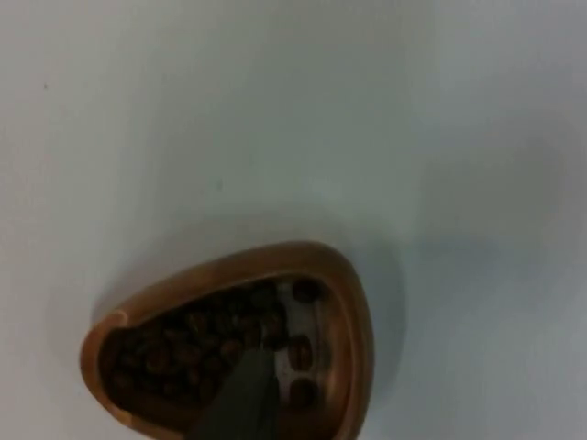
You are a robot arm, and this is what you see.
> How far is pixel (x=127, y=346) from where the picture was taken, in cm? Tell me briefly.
About 18.7 centimetres from the camera.
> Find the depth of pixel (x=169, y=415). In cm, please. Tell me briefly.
Looks like 18.6 centimetres.
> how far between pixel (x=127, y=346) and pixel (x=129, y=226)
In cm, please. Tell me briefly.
Looks like 4.1 centimetres.
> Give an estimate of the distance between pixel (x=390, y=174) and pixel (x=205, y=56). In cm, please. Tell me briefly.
Roughly 7.5 centimetres.
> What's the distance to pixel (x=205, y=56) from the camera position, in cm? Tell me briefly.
I'd say 19.2 centimetres.
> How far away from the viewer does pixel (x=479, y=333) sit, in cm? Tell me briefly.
It's about 20.2 centimetres away.
